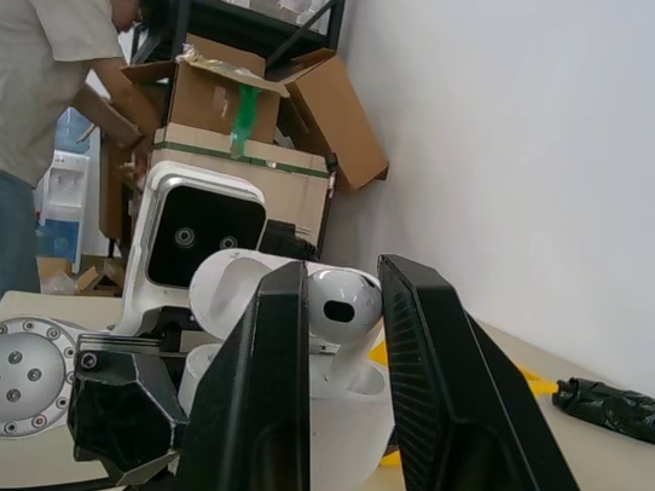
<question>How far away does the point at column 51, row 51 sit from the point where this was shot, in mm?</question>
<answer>991</answer>
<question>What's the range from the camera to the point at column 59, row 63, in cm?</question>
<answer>101.3</answer>
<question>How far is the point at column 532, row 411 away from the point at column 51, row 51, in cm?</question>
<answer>119.5</answer>
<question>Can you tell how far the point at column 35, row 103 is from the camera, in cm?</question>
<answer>100.5</answer>
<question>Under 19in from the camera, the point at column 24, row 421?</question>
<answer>Yes</answer>
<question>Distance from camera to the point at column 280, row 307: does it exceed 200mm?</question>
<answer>No</answer>
